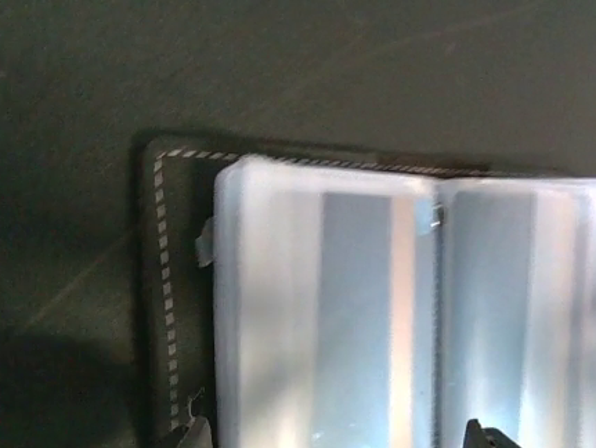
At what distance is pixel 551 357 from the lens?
154mm

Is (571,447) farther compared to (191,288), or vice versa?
(571,447)

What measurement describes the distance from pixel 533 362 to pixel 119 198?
11.9cm

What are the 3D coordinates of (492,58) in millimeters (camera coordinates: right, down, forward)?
(60, -51, 168)

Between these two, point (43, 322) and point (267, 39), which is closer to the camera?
point (43, 322)

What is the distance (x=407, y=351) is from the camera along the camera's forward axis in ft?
0.426

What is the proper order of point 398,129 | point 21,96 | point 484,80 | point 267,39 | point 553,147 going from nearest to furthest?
point 21,96
point 267,39
point 398,129
point 484,80
point 553,147

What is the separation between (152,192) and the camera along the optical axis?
10.9 cm

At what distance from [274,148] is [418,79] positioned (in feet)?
0.168

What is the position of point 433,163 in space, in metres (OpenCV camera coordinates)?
(0.038, -0.017, 0.153)

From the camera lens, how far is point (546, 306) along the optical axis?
153 mm

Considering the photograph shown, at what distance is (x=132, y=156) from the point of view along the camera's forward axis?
0.107 metres

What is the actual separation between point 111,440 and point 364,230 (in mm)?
67

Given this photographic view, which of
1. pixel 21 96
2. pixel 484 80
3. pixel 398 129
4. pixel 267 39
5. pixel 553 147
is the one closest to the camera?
pixel 21 96

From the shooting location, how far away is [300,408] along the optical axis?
11.3 cm

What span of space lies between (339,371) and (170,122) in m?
0.063

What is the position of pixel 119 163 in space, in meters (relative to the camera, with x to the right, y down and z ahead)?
(-0.033, -0.011, 0.106)

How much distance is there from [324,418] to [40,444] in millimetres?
55

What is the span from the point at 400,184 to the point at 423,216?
0.011m

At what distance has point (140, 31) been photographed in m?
0.108

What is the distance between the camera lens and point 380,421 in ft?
0.410

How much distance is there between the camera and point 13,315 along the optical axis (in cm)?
9.5

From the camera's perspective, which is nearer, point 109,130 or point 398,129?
point 109,130
